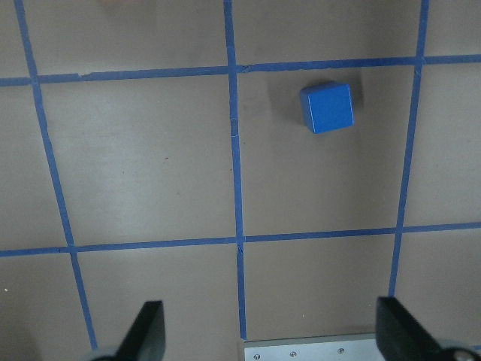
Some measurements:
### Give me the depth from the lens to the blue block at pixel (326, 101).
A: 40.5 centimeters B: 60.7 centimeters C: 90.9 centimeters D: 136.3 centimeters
A

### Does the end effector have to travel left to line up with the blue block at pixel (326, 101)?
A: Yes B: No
B

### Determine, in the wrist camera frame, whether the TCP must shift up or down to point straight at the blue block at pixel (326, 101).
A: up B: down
A

